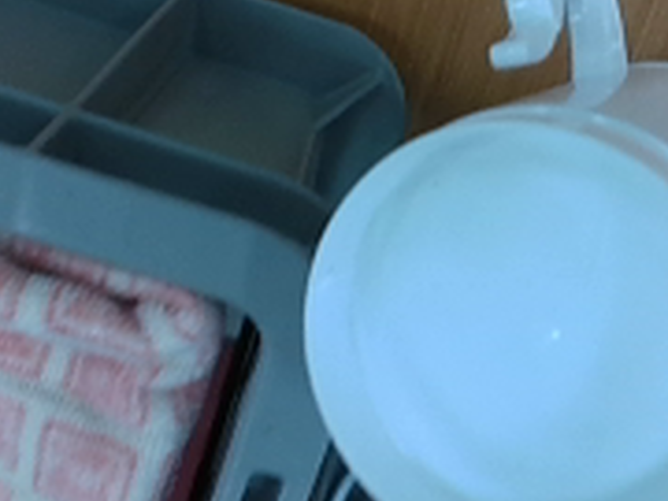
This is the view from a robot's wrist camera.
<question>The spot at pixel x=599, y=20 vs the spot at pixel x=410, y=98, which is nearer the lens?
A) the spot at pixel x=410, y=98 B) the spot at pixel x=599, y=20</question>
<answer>B</answer>
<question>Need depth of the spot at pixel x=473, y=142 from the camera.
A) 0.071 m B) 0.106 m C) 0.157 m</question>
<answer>C</answer>
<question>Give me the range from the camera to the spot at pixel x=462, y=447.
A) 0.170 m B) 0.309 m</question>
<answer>A</answer>
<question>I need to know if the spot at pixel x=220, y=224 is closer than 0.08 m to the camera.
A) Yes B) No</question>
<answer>B</answer>
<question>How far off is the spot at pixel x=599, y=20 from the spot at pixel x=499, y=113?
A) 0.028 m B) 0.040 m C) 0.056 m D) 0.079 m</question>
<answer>C</answer>
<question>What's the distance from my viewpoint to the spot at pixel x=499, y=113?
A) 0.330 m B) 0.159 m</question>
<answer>B</answer>
